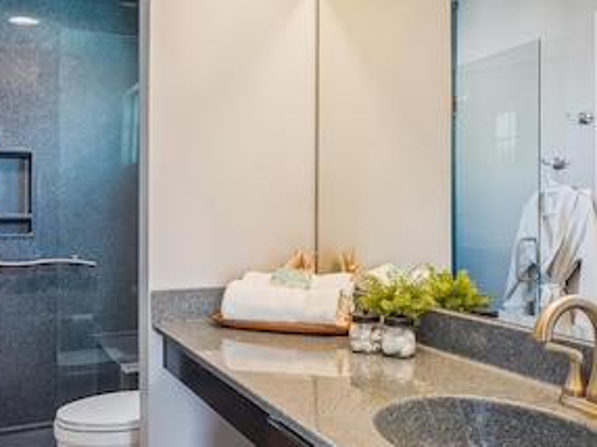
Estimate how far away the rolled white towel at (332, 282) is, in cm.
194.2
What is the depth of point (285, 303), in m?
1.88
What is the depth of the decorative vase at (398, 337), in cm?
162.9
